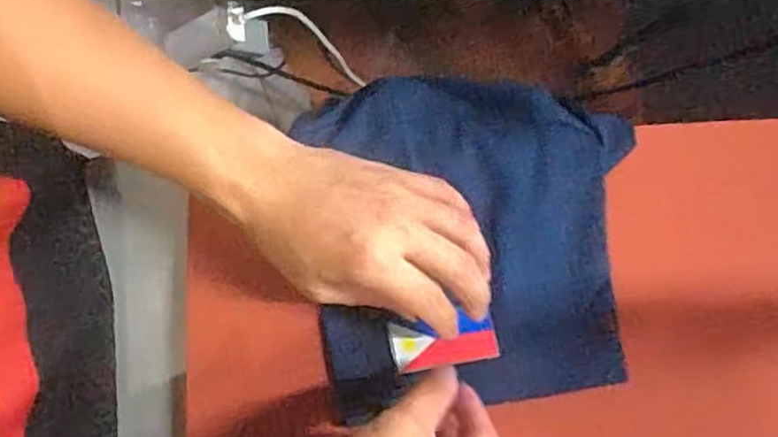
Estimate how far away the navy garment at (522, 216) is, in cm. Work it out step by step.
Endpoints: (483, 82), (485, 404)
Physical span ≈ 21.0 cm
Span in pixels = √((485 - 483)² + (404 - 82)²) = 322 px
Focal length ≈ 660 px
Depth = focal length · physical span / span in pixels = 660 · 21.0 / 322 = 43.0 cm
